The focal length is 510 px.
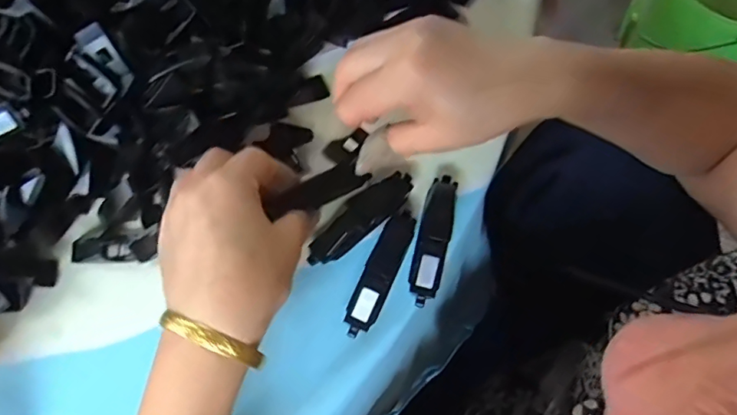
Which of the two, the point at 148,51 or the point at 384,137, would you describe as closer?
the point at 384,137

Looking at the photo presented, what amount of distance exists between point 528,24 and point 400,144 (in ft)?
0.535

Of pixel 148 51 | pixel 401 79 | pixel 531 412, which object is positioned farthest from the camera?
pixel 531 412

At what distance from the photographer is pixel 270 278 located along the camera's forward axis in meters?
0.240

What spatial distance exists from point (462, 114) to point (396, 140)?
0.040 metres

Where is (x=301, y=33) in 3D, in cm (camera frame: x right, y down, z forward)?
(-4.5, -11.8, 34.8)

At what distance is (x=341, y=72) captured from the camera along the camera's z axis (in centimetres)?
29.0

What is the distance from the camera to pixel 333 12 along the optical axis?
35.5cm

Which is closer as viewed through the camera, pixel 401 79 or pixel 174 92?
pixel 401 79

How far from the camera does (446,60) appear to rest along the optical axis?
0.868ft

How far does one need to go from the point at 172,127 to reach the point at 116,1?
0.083 meters

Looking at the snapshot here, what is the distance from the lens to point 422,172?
1.089 ft

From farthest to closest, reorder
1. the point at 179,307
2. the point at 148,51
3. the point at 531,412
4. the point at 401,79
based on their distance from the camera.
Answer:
the point at 531,412, the point at 148,51, the point at 401,79, the point at 179,307

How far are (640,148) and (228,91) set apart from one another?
27.8 centimetres

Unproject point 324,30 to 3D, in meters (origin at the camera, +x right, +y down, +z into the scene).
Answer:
(-0.030, -0.123, 0.355)

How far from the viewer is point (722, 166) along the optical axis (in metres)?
0.354

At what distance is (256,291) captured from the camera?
0.765 ft

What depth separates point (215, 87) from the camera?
12.93 inches

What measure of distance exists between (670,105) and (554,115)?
9.5 centimetres

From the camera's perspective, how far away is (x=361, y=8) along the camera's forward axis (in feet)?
1.186

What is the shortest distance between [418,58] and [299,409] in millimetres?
203

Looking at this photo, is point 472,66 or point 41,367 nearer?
point 472,66

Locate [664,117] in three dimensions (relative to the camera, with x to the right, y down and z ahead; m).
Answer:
(0.189, -0.057, 0.329)
